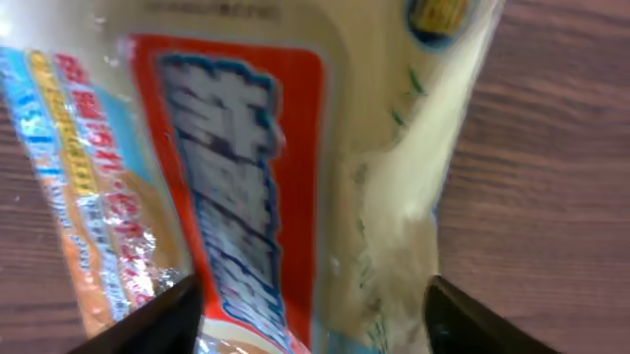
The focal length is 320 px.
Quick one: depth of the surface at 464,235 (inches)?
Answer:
4.7in
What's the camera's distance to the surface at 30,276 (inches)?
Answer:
4.9in
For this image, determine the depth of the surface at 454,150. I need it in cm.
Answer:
10.5cm
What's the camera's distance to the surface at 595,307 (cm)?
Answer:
14.0cm
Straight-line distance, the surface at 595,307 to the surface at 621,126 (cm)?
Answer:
8.7cm
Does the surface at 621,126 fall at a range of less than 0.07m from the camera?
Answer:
nope
